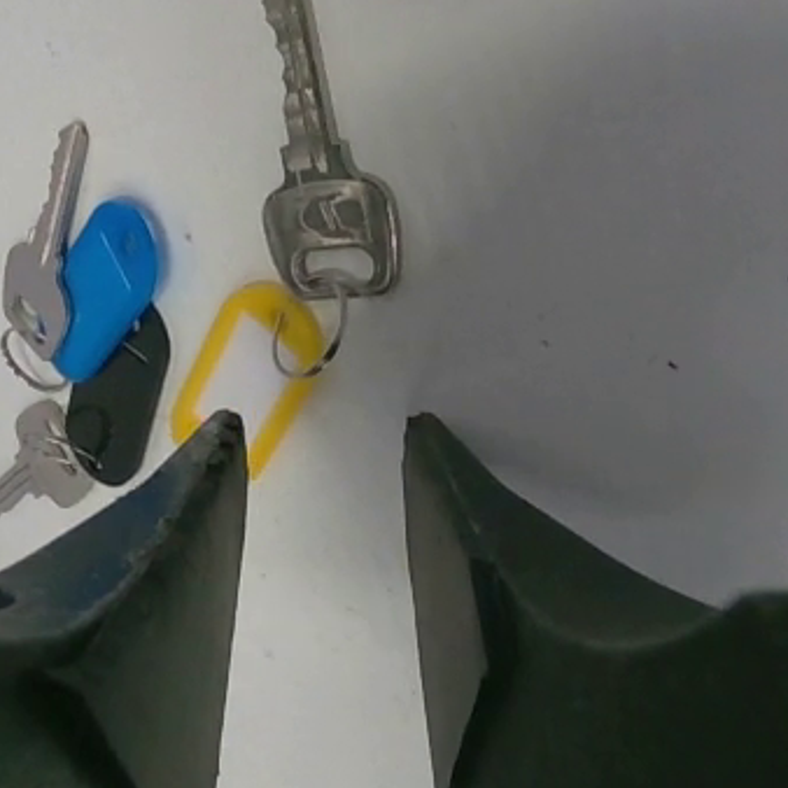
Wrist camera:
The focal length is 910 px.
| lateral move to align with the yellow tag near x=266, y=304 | 1 cm to the left |
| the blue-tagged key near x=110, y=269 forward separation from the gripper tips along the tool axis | 4 cm |
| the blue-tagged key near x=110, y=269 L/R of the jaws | left |
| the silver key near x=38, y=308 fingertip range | 8 cm |
